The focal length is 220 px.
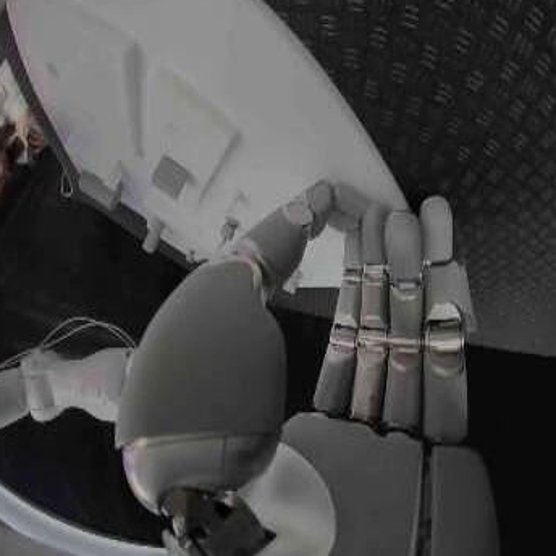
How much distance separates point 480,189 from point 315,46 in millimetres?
86

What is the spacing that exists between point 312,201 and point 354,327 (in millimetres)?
56

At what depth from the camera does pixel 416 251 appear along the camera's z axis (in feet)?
0.309

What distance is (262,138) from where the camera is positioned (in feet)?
0.350

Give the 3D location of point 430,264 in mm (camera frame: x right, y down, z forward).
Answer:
(74, -6, 90)

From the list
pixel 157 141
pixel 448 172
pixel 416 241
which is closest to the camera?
pixel 448 172

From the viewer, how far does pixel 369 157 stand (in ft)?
0.293

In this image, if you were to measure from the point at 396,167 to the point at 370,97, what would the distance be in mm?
32

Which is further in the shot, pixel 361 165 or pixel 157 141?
pixel 157 141

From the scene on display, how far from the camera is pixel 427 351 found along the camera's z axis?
77 mm

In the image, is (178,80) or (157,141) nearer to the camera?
(178,80)

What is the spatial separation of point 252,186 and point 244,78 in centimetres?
6.8

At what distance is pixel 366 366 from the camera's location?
0.093m

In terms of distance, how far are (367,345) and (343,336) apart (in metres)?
0.014

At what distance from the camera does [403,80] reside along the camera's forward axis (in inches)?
2.25

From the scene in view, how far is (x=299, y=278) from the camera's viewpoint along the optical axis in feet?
0.792

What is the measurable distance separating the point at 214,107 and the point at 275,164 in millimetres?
42

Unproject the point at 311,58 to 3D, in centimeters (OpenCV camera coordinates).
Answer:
(1.0, -6.6, 6.6)

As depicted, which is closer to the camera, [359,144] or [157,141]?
[359,144]

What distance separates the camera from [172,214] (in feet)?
0.800

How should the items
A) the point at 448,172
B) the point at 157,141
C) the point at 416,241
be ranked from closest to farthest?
1. the point at 448,172
2. the point at 416,241
3. the point at 157,141

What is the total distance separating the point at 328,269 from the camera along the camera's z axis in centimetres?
20.4

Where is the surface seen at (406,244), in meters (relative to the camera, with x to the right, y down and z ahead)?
(0.063, -0.014, 0.096)
